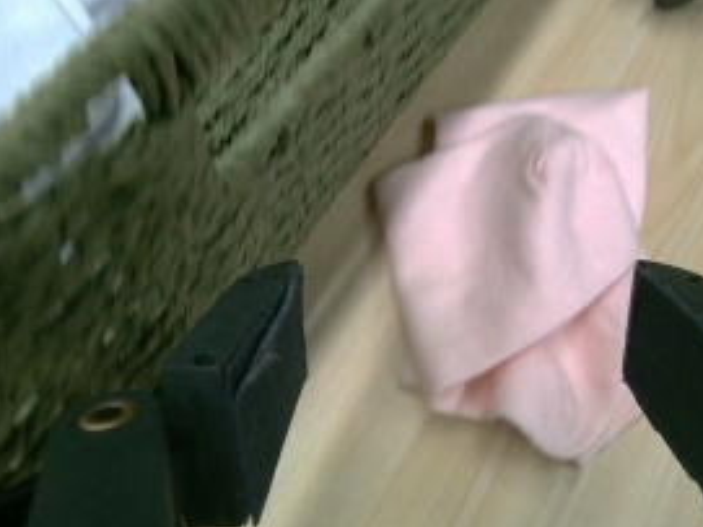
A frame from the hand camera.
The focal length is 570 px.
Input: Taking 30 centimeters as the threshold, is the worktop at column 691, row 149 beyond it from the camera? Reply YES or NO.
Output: NO
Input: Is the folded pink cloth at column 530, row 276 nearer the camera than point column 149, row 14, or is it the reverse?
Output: point column 149, row 14
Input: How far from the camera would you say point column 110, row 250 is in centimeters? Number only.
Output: 10
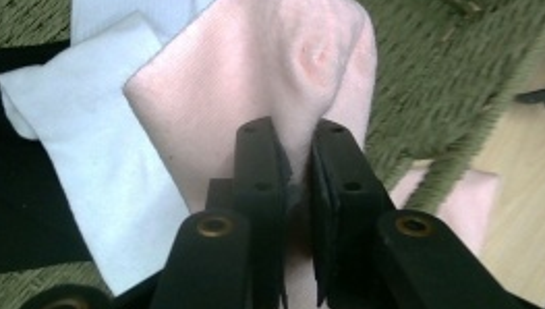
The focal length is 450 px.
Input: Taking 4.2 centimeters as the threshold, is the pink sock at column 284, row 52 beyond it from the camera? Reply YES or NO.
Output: YES
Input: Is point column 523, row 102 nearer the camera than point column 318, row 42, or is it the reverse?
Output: point column 318, row 42
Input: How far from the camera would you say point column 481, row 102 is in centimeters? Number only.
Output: 20
